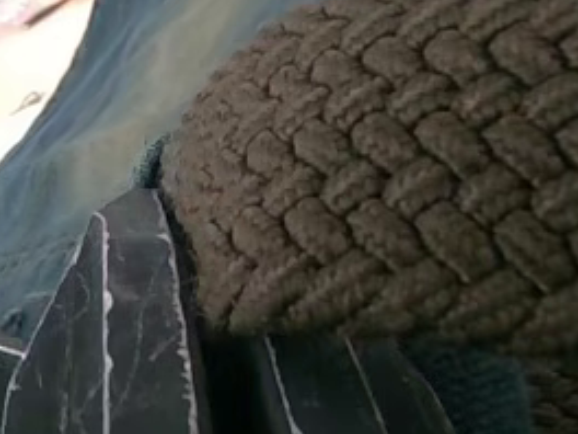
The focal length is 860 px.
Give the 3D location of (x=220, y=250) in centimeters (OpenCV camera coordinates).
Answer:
(-0.6, 0.3, 7.0)

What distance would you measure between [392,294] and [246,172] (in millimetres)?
16

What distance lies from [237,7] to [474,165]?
0.988 ft

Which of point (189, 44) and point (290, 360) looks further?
point (189, 44)

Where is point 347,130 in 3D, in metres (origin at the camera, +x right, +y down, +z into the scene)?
(0.004, -0.007, 0.068)

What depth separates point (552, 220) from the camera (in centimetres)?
6.4

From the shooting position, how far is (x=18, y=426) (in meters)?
0.064

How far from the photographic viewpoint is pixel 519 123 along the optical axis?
66mm

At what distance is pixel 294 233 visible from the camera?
0.220 ft

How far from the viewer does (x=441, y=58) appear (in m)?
0.069

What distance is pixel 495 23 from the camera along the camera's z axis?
2.74 inches

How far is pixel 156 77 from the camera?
36.6 centimetres

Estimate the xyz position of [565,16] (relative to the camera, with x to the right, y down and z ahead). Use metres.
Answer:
(0.021, -0.015, 0.069)

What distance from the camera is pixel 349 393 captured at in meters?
0.066

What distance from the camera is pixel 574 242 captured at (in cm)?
6.4

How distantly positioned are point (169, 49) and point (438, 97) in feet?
1.057

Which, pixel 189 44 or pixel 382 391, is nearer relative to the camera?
pixel 382 391

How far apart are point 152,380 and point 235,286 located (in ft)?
0.034
